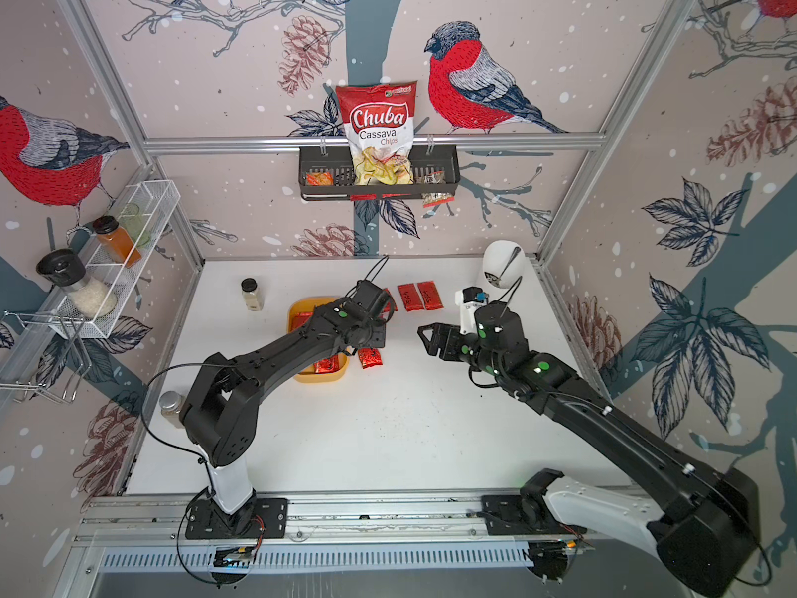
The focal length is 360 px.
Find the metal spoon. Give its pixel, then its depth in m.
(495, 280), 1.100 m
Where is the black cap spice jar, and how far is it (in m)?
(253, 297), 1.042 m
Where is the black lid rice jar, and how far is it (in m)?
(95, 300), 0.662 m
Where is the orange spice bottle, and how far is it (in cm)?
(118, 245), 73.1 cm
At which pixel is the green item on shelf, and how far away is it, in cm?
(134, 223), 76.8 cm
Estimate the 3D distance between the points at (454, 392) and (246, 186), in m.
0.82
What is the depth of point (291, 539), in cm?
72.7
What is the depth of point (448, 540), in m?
0.73
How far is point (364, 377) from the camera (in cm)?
95.3
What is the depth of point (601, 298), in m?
0.99
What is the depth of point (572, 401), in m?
0.50
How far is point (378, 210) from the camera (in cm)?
115.5
